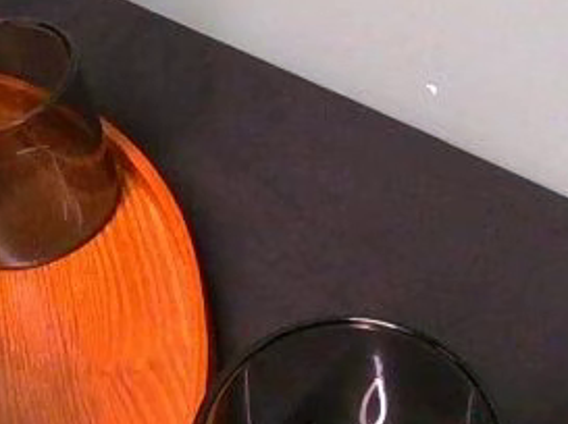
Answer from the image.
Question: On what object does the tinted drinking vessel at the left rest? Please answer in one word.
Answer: Tray

Question: Can you tell me which is farther away, pixel (227, 231) or pixel (30, 387)? Reply in plain English.
Answer: Depth comparison of pixel (227, 231) and pixel (30, 387): the farther is pixel (227, 231).

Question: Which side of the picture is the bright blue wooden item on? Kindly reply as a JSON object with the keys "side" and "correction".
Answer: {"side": "left", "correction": "The wooden item is orange, not bright blue."}

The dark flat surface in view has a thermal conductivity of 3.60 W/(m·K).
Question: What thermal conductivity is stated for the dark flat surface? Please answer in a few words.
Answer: 3.60 W/(m·K)

Question: Is the distance from the camera to pixel (467, 300) smaller than the distance from the camera to pixel (209, 150)? True or false?
Answer: True.

Question: Find the distance between pixel (234, 250) and the round wooden tray at (98, 331). Answer in inches. A rough figure will do. Reply in plain English.
Answer: Between pixel (234, 250) and the round wooden tray at (98, 331), the distance is 2 inches.

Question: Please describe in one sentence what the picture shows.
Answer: The picture shows a dark tinted glass on a rounded orange wooden tray at the left, with a glossy dark round-rimmed object at the bottom, all against a dark surface bordered by a pale grey area.

